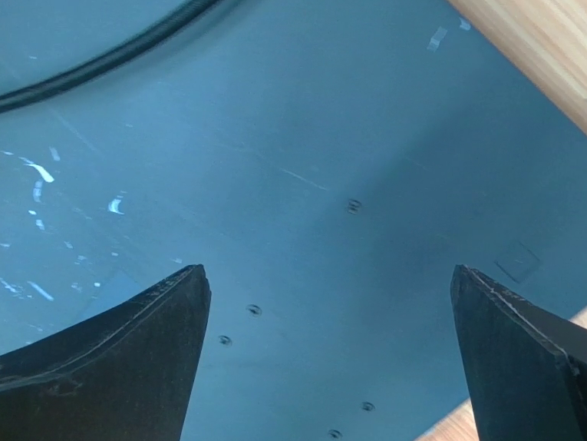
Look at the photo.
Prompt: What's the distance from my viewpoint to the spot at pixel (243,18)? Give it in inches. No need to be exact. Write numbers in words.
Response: Seven inches.

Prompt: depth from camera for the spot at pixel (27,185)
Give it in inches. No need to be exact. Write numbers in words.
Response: Nine inches.

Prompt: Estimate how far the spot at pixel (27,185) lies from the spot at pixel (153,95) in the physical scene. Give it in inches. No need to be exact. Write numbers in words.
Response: Three inches.

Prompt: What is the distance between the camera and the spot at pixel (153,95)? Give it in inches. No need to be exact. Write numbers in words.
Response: Eight inches.

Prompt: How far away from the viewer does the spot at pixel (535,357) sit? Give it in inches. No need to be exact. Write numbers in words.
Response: Three inches.

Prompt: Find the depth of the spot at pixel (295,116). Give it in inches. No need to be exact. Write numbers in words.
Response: Eight inches.

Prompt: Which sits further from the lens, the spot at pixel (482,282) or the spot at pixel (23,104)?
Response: The spot at pixel (23,104).

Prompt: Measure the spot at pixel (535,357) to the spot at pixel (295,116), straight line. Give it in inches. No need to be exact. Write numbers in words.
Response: Five inches.

